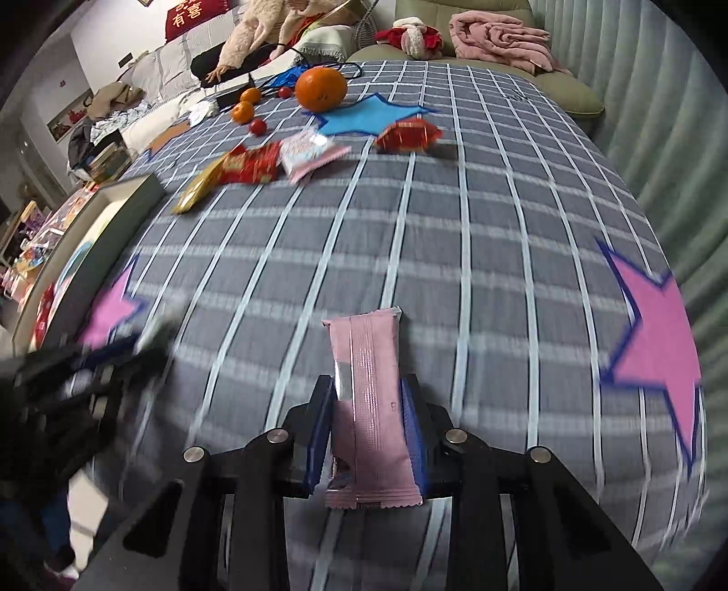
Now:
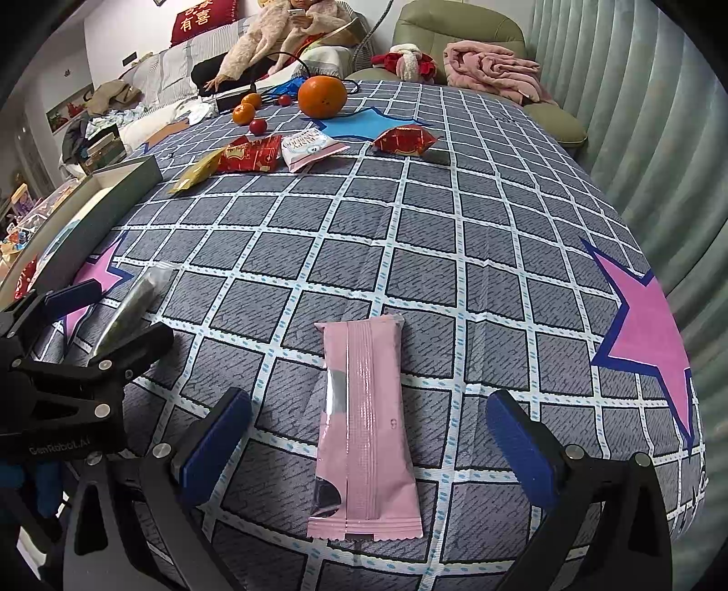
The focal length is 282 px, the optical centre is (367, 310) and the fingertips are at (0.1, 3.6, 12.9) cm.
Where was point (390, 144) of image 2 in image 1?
[393, 142]
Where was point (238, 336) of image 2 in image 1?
[252, 363]
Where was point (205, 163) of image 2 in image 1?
[206, 177]
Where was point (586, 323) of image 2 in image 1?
[592, 335]
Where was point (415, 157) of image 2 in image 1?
[421, 153]
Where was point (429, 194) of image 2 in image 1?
[435, 198]
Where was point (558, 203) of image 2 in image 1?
[573, 197]
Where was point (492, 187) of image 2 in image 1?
[503, 184]
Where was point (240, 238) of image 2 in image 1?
[246, 265]
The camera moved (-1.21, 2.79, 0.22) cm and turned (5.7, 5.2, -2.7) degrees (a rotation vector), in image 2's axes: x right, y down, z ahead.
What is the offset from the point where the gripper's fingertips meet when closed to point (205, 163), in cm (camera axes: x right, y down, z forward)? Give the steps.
Same point in image 1: (206, 177)
Lens distortion: too large to triangulate
Estimated depth ≈ 21.2 cm
Right of the camera ≈ -15.6 cm
Down from the camera ≈ -14.2 cm
Offset = (right, down, depth) − fingertips = (-15.6, -14.2, 21.2) − (0.1, 3.6, 12.9) = (-15.7, -17.8, 8.3) cm
Would the fingertips close on that exact spot? no
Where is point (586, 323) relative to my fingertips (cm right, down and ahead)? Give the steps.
Same point in image 1: (592, 335)
Lens distortion: too large to triangulate
Estimated depth ≈ 13.2 cm
Right of the camera ≈ 13.2 cm
Down from the camera ≈ 0.8 cm
Offset = (right, down, depth) − fingertips = (13.2, 0.8, 13.2) − (0.1, 3.6, 12.9) = (13.1, -2.8, 0.3) cm
Would the fingertips close on that exact spot? no
